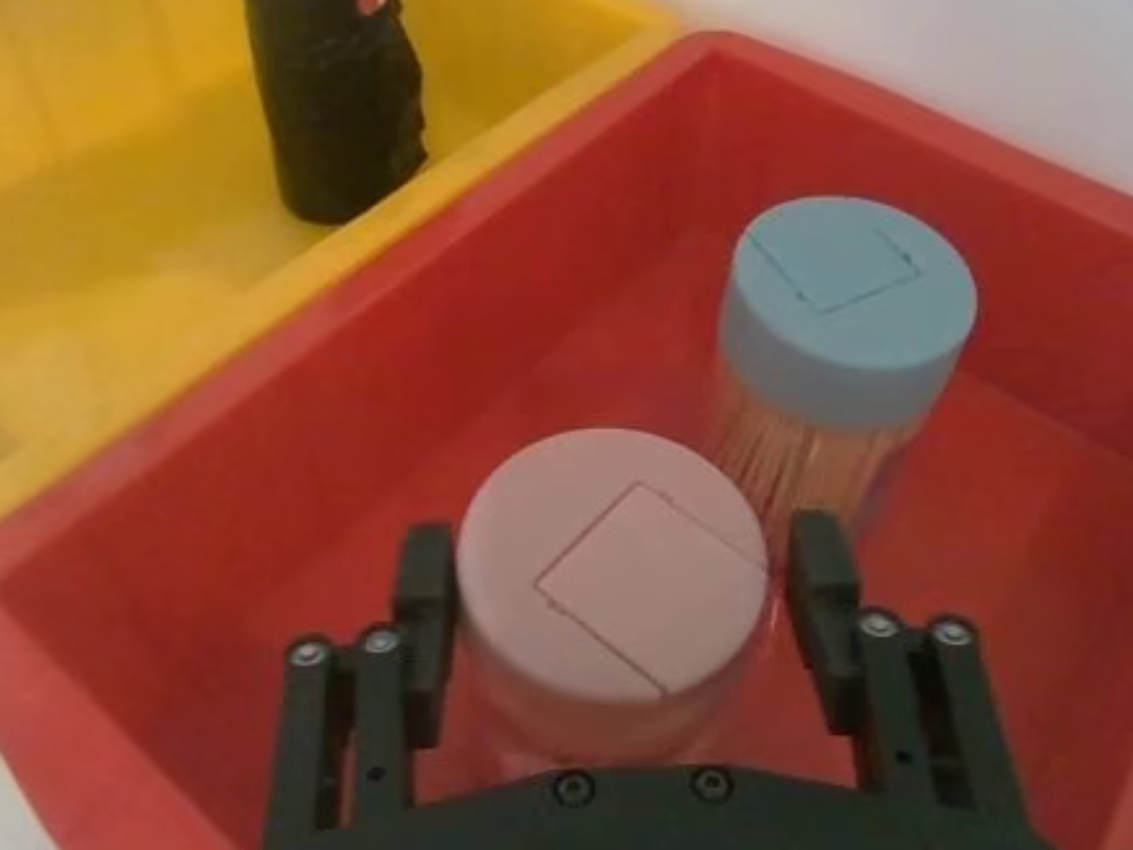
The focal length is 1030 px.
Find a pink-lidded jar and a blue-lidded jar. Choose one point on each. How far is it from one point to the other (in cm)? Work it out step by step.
Pink-lidded jar: pixel (611, 573), depth ~ 16.0 cm
Blue-lidded jar: pixel (851, 308), depth ~ 20.3 cm
Offset in the image plane ~ 6.4 cm
Depth offset = 20.3 - 16.0 = 4.3 cm
Total distance = sqrt(offset in the image plane**2 + depth offset**2) = sqrt(6.4**2 + 4.3**2) = 7.7 cm
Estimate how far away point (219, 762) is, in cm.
21.8
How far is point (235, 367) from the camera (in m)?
0.200
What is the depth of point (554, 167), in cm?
25.0
